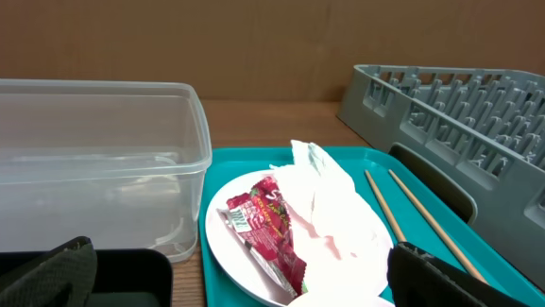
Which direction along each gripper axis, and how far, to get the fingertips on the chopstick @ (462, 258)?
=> Right 22.7 cm, down 17.1 cm, forward 16.1 cm
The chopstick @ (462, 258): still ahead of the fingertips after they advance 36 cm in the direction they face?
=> No
